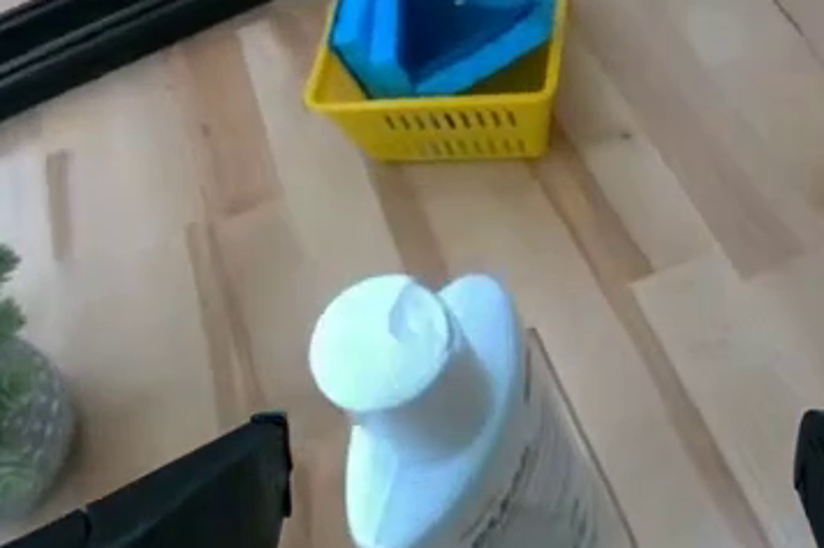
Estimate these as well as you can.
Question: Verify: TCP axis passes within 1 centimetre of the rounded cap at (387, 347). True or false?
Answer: False.

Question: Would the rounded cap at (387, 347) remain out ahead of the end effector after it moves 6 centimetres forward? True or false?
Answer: False.

